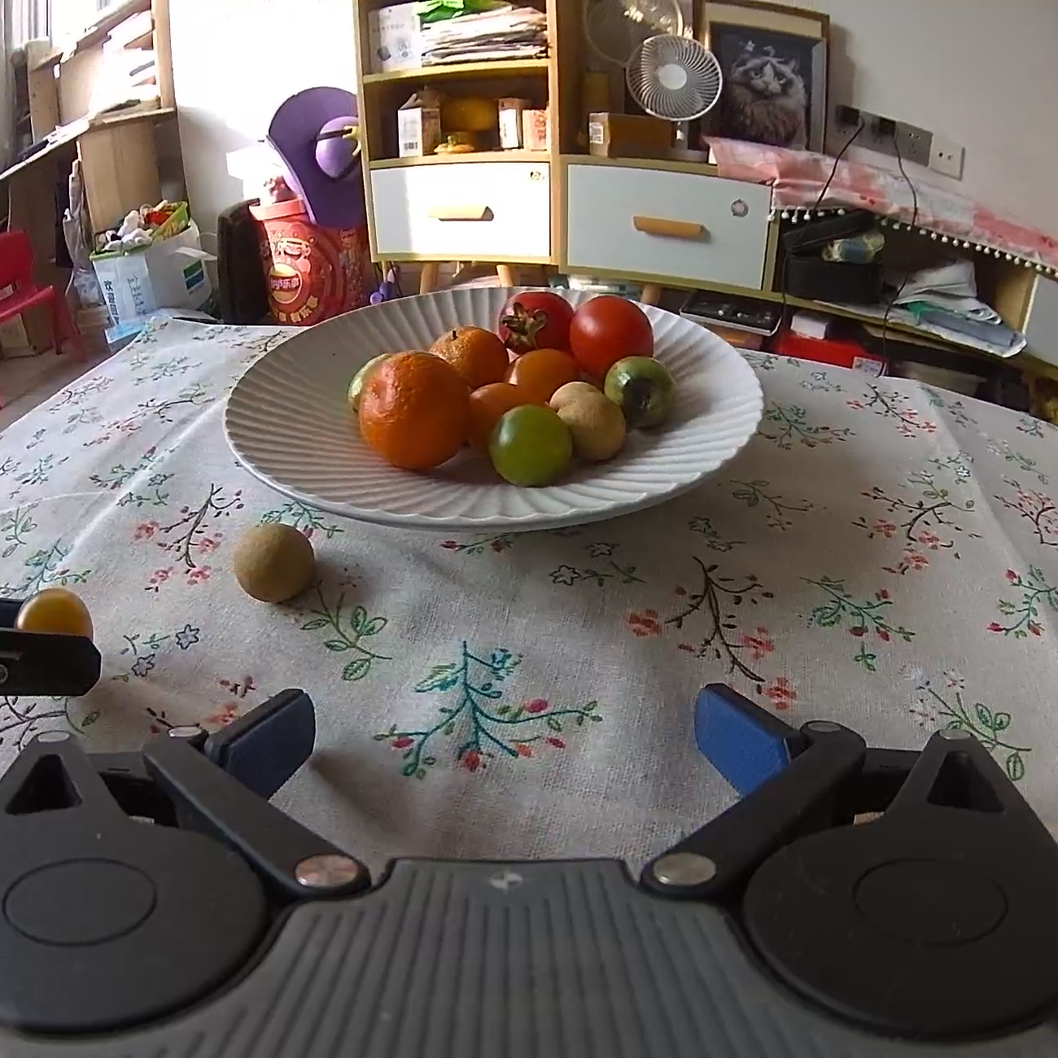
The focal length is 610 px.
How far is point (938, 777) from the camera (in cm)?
6.5
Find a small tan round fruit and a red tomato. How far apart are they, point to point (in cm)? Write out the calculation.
Small tan round fruit: pixel (271, 556), depth ≈ 17.8 cm
Red tomato: pixel (533, 317), depth ≈ 25.0 cm
Difference across the image ≈ 13.3 cm
Depth difference = 25.0 - 17.8 = 7.2 cm
Straight-line distance = √(difference across the image² + depth difference²) = √(13.3² + 7.2²) = 15.1 cm
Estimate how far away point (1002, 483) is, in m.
0.22
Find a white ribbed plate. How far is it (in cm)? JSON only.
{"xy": [289, 420], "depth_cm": 21.9}
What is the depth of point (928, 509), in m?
0.21
